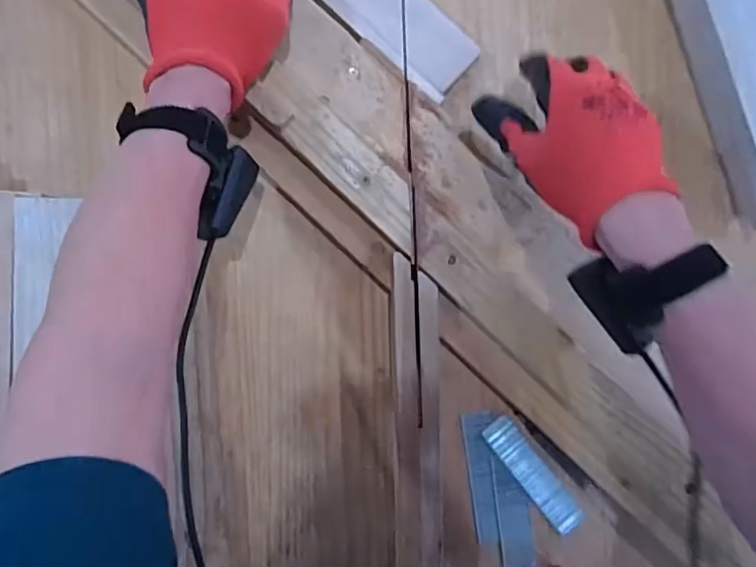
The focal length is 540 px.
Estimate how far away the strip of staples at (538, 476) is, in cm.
46.3
